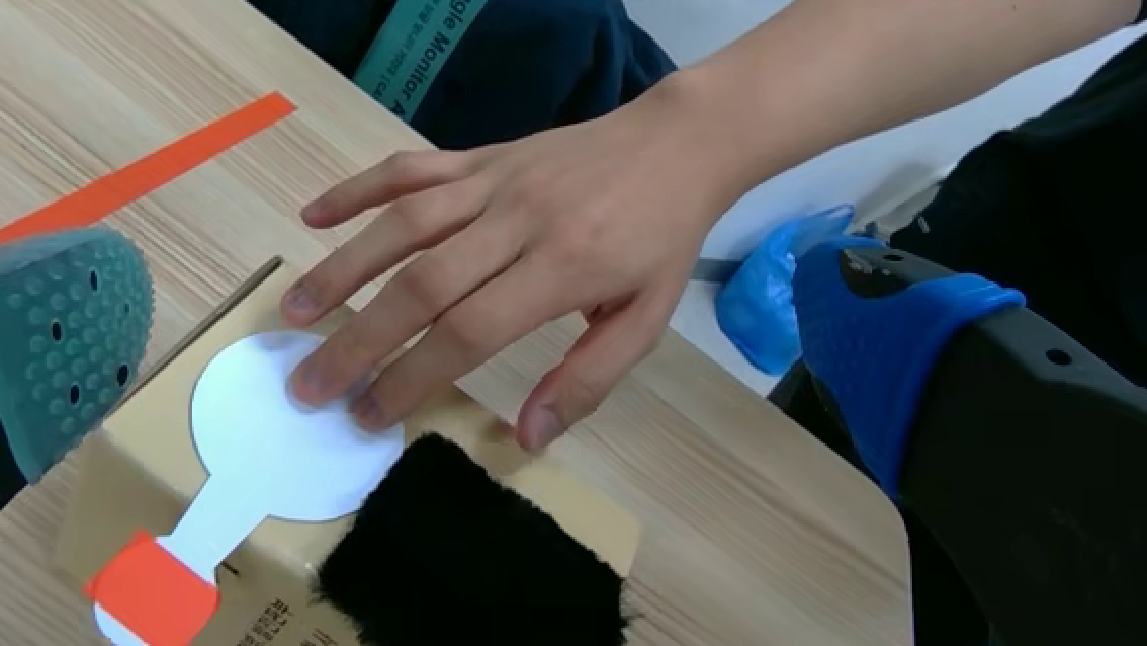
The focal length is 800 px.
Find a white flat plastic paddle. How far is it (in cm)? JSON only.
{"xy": [280, 442], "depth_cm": 24.9}
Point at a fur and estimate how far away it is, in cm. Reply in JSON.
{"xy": [474, 594], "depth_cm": 24.3}
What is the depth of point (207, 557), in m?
0.217
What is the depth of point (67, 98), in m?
0.428
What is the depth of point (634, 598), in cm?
40.8
